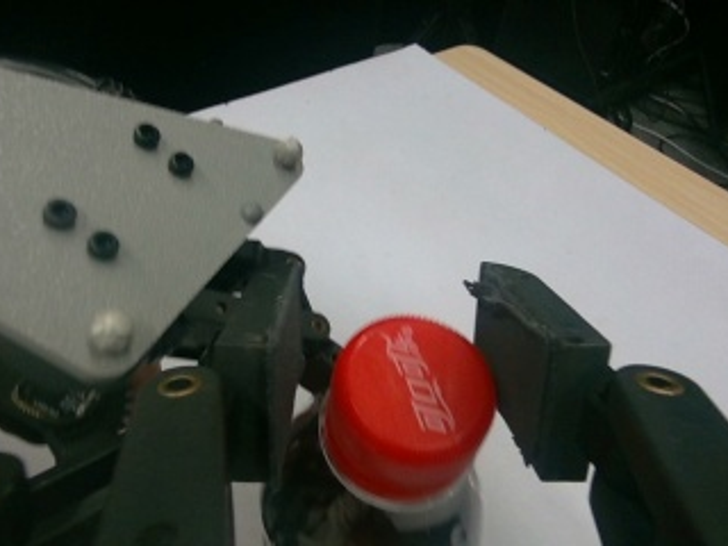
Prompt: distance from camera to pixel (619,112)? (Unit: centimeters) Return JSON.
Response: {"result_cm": 166.4}

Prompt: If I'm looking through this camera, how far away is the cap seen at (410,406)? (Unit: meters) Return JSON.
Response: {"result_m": 0.083}

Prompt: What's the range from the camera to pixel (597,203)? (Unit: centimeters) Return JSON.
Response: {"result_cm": 41.7}

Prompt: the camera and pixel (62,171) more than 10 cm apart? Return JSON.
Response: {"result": false}

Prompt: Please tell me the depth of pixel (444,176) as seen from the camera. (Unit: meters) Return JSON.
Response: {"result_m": 0.430}

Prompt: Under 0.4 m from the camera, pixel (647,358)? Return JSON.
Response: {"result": true}

